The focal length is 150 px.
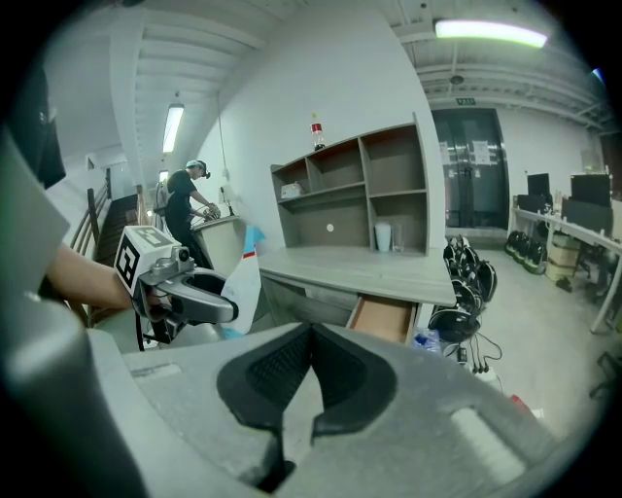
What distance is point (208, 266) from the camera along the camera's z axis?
1.36 m

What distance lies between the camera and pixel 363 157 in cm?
58.5

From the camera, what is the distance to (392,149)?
0.59 metres

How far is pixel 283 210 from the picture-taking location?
103.3 cm

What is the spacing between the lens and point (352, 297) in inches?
20.31

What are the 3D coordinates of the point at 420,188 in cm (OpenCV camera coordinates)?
(50.2, -28.9, 57.1)

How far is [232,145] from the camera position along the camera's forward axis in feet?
4.30

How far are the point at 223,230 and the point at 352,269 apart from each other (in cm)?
115.4

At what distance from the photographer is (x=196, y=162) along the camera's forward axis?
1375mm

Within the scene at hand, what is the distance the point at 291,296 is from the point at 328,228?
591mm

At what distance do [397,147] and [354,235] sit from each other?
536 mm

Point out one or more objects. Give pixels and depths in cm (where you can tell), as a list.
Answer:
- drawer (383, 320): 45.1 cm
- person (185, 208)

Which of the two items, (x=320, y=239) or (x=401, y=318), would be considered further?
(x=320, y=239)

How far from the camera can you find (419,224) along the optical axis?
2.069 ft

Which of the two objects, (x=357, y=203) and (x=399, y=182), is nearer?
(x=399, y=182)

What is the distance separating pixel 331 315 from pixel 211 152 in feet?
8.39

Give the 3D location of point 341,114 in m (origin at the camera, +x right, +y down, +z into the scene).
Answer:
(0.158, -0.758, 0.643)

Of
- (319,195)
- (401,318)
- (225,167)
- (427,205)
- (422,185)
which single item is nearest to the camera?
(401,318)
